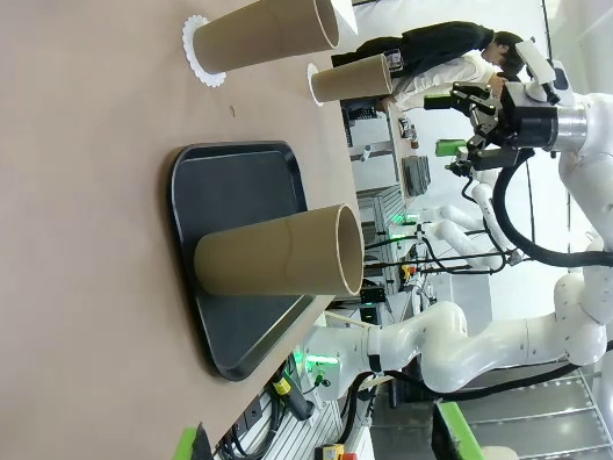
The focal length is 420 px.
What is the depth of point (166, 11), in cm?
37.5
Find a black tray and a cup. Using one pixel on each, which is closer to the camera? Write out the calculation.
Black tray: at (223, 186), depth ≈ 47.8 cm
Cup: at (305, 253), depth ≈ 36.5 cm
Compare the depths: 36.5 < 47.8
Closer to the camera: cup
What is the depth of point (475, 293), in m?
2.395
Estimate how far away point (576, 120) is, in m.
0.464
